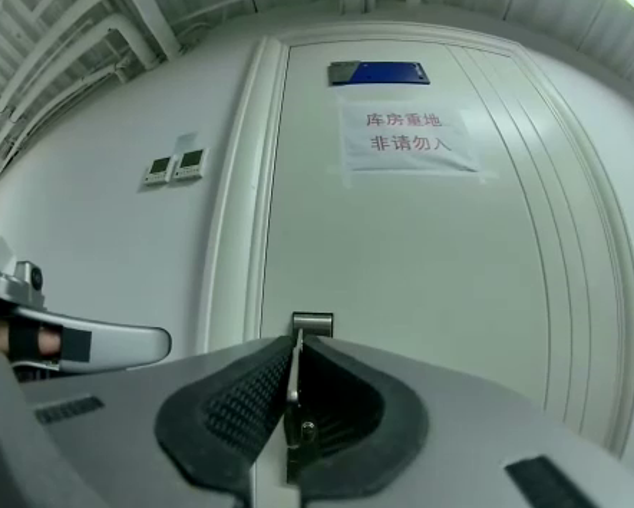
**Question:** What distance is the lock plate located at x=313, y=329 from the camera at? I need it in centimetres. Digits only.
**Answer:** 35.4

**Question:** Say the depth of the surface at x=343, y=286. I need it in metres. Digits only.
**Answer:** 0.376

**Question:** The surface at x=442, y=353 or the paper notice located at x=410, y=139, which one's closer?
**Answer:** surface at x=442, y=353

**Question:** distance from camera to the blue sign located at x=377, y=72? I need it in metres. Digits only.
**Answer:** 0.492

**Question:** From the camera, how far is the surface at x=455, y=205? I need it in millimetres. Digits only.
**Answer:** 386

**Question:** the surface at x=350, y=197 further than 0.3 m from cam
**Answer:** yes

